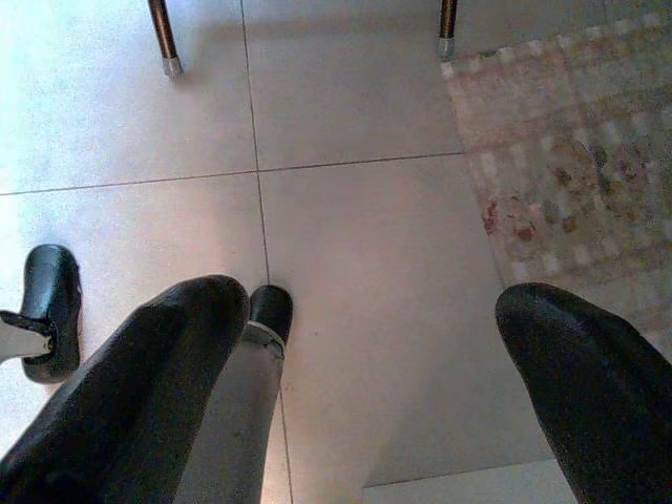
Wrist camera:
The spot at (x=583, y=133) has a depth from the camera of 697 mm.
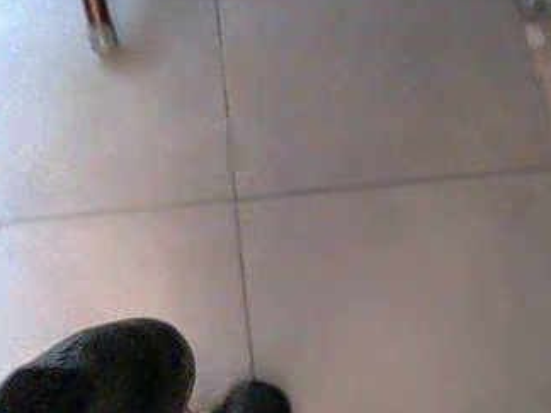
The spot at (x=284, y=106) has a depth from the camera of 690 mm.
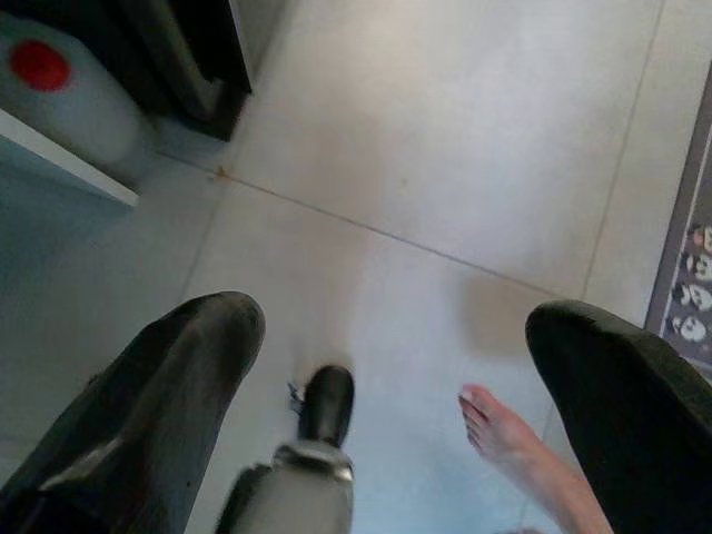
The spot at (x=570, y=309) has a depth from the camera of 92 mm.
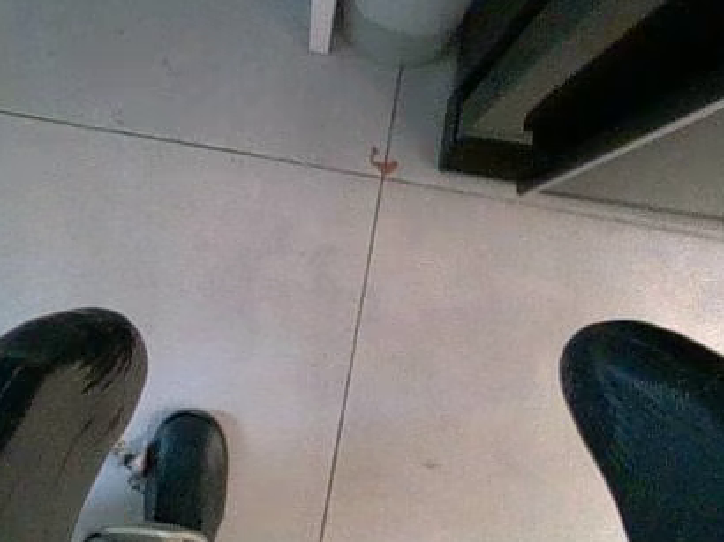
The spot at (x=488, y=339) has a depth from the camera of 708 mm.
